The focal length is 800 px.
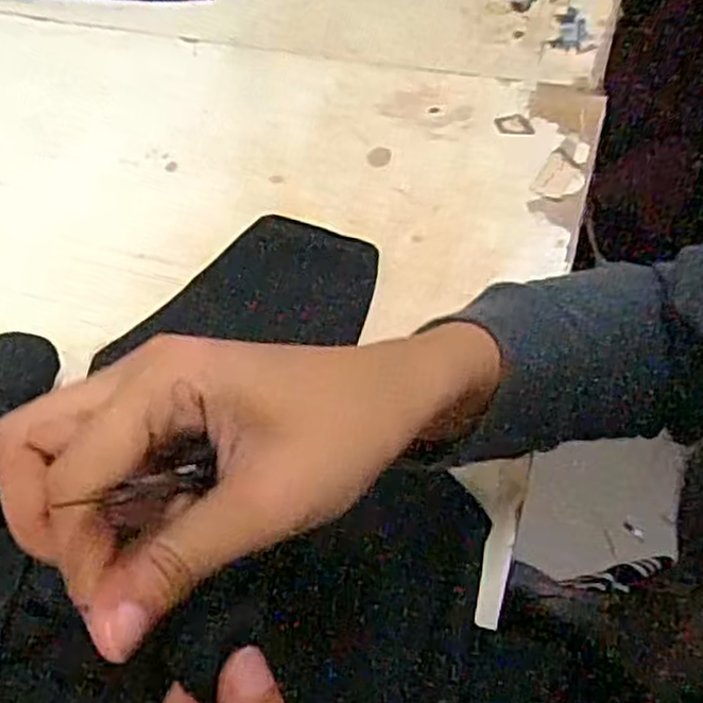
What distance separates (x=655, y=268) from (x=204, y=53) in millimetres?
448

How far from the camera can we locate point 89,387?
0.236 m

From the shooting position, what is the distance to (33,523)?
0.222 m

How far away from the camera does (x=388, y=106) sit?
2.080ft

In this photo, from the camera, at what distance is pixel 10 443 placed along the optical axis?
0.225 metres

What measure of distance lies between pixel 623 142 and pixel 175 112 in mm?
392

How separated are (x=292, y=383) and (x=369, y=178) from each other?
37.4 cm

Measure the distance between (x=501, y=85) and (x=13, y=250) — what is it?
1.305 feet

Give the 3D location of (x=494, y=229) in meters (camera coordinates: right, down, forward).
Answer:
(0.099, -0.085, 0.555)

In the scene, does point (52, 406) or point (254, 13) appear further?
point (254, 13)

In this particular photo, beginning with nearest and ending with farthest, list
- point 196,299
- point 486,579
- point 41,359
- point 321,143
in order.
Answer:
1. point 486,579
2. point 41,359
3. point 196,299
4. point 321,143

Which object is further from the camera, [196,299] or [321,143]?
[321,143]

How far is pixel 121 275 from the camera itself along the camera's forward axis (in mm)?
550

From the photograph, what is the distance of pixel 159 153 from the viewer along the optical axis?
0.613 m

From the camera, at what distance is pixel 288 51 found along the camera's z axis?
681mm

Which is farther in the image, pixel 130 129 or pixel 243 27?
pixel 243 27

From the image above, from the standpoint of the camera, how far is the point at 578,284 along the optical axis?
1.349ft

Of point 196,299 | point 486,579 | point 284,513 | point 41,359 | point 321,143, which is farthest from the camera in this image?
point 321,143

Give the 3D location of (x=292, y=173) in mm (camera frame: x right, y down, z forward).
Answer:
(-45, -135, 598)

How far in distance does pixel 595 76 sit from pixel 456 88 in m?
0.111

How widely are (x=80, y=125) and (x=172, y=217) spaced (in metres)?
0.137

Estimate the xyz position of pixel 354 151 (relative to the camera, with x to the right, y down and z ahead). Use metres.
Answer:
(0.002, -0.153, 0.606)

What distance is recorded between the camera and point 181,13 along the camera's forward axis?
2.387 ft
